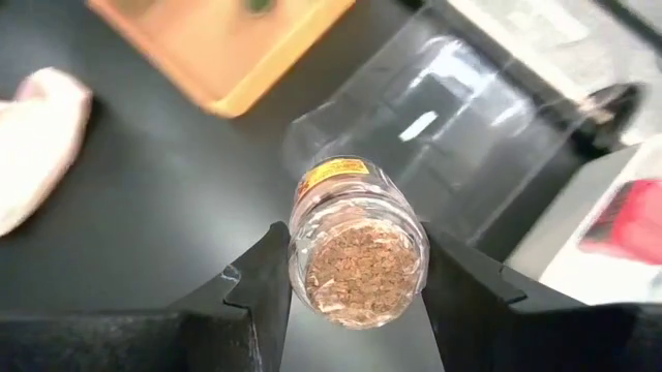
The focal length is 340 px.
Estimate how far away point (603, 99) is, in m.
0.356
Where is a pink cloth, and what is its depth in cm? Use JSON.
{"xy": [44, 115], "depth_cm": 32.6}
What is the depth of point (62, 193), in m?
0.362
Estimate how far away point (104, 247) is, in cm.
35.5
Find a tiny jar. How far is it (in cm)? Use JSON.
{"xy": [359, 244], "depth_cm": 8.2}
